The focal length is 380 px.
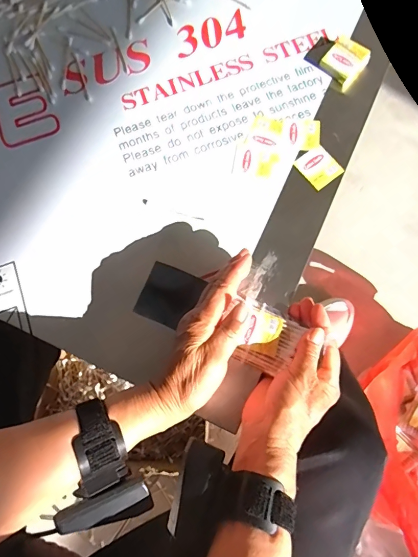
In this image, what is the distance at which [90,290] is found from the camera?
1.311 ft

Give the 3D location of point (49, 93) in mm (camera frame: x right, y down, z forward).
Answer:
(-191, -221, 453)

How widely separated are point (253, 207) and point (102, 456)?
28.1cm

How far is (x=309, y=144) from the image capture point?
0.434 m

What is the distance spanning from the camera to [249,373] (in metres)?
0.376

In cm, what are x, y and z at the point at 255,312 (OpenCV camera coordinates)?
(4.7, 3.4, 37.8)

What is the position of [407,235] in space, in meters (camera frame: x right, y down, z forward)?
(0.468, -0.101, 0.896)

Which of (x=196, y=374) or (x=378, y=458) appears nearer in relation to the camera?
(x=196, y=374)

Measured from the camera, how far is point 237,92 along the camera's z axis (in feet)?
1.486

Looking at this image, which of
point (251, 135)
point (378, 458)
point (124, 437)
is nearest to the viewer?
point (124, 437)

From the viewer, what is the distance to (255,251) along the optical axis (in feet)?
1.323

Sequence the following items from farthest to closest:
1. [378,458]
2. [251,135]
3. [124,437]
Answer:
[251,135]
[378,458]
[124,437]

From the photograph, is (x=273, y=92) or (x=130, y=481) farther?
(x=273, y=92)

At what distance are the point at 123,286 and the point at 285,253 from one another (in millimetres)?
176

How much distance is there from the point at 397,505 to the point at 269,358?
37.1cm

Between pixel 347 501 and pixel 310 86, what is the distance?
0.438 meters

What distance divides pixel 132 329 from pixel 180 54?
1.116ft

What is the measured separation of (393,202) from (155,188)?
70.9 cm

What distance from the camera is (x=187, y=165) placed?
432mm

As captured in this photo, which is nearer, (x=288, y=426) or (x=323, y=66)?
(x=288, y=426)

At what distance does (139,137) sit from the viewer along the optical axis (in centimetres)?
44.0

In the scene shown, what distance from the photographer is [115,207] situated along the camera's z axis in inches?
16.60

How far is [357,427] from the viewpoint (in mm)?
354
